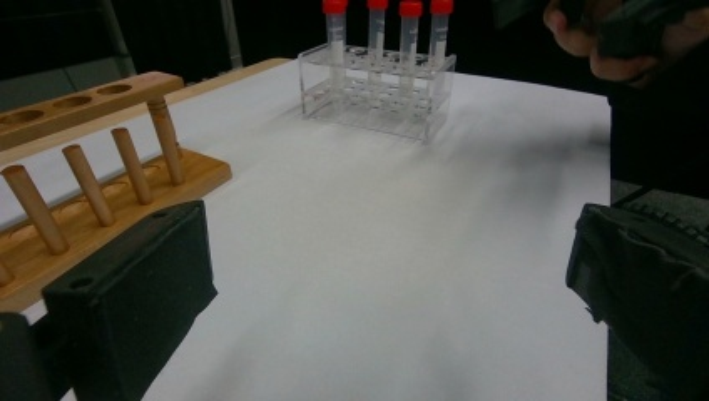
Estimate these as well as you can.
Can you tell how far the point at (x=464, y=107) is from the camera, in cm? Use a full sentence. The distance between the lens and the point at (x=464, y=107) is 46.6 centimetres.
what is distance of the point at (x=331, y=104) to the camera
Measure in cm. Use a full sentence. The point at (x=331, y=104) sits 43.6 centimetres from the camera.
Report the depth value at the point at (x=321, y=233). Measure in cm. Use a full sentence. The point at (x=321, y=233) sits 26.5 centimetres from the camera.
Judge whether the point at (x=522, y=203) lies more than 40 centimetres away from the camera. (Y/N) N
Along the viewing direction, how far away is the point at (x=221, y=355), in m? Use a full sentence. From the viewpoint of this photo, the point at (x=221, y=355) is 0.185 metres away.
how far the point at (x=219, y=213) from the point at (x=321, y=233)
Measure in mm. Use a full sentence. The point at (x=219, y=213) and the point at (x=321, y=233) sit about 85 millimetres from each other.
